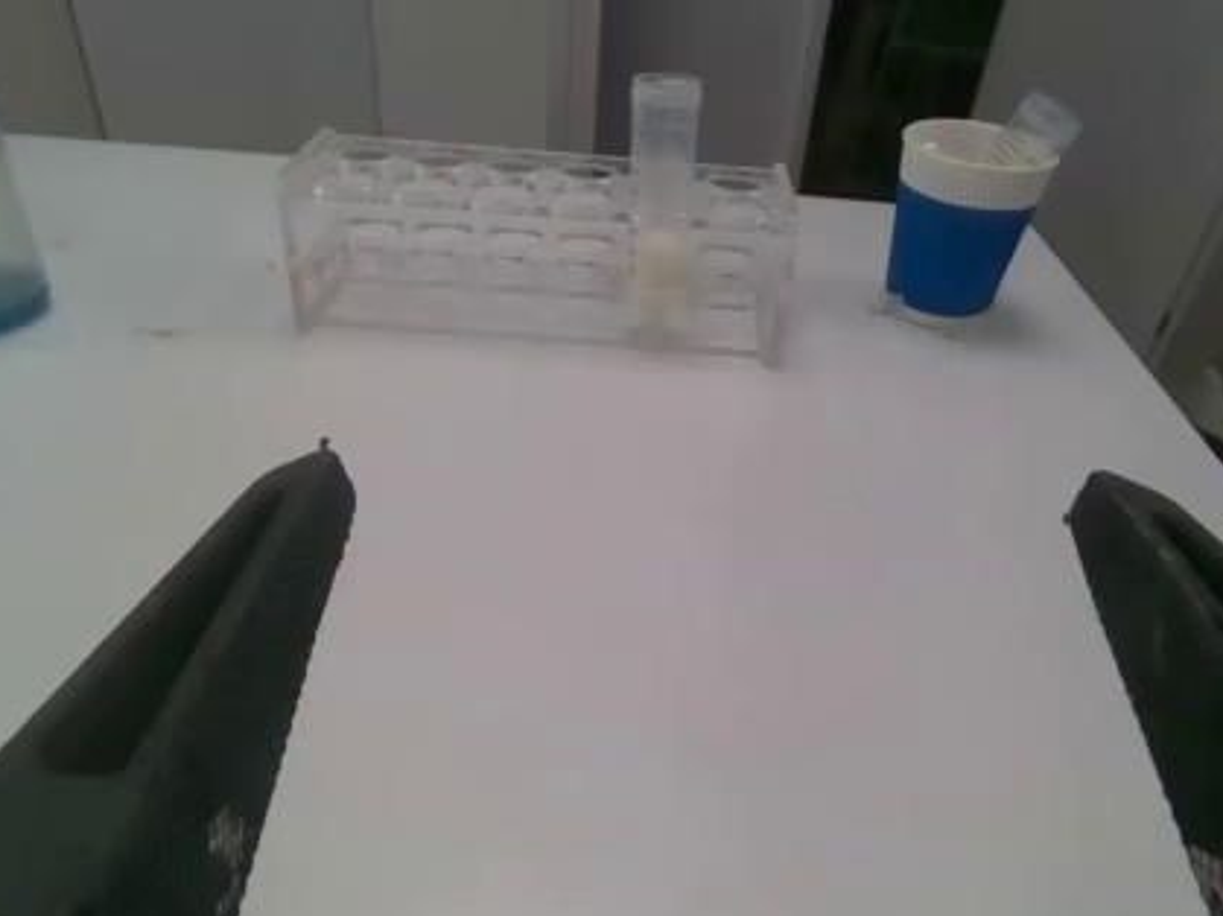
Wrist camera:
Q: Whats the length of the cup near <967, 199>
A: 106mm
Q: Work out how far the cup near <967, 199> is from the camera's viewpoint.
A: 459mm
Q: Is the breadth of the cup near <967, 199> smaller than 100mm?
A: Yep
